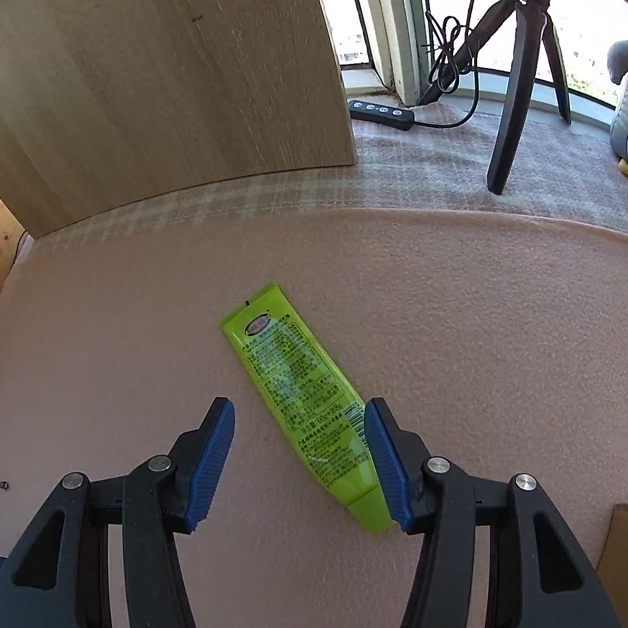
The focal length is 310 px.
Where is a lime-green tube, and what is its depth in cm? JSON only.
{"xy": [314, 403], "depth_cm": 15.0}
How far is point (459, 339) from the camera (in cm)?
15.0
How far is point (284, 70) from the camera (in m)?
0.158
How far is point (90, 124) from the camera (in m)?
0.201
